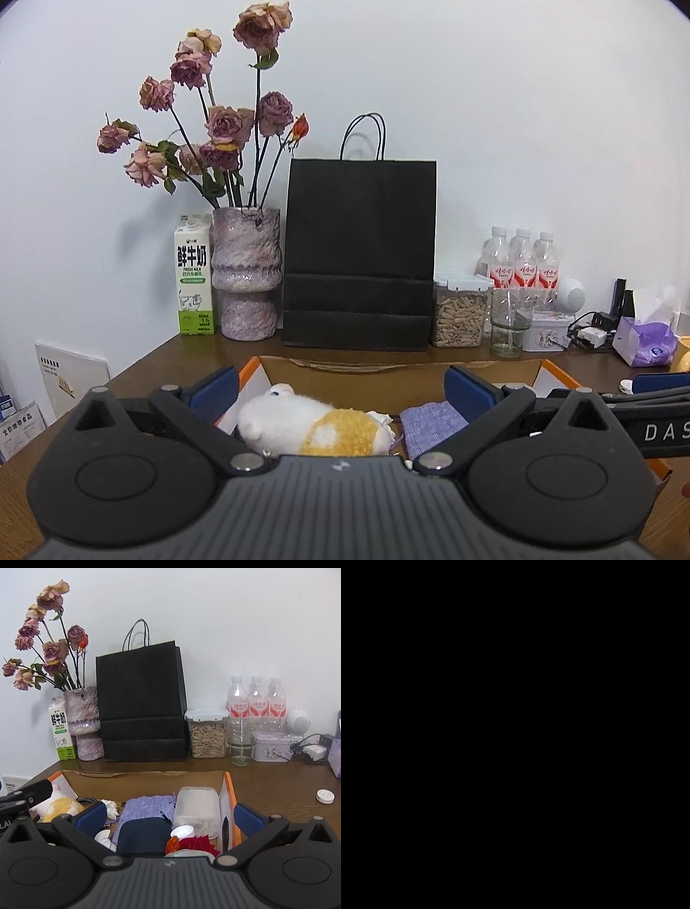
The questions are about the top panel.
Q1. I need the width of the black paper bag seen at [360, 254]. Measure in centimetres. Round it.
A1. 25 centimetres

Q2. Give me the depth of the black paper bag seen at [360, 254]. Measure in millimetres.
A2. 532 millimetres

